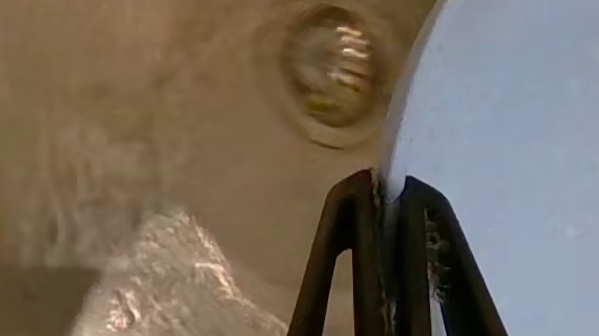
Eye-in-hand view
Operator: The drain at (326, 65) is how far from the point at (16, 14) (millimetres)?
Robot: 195
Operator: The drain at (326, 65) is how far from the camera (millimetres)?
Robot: 471
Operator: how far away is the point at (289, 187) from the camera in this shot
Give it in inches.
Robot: 17.1
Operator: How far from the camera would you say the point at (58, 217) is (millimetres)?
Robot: 370
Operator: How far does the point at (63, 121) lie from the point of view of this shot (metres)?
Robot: 0.383
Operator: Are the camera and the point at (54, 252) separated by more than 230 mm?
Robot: yes
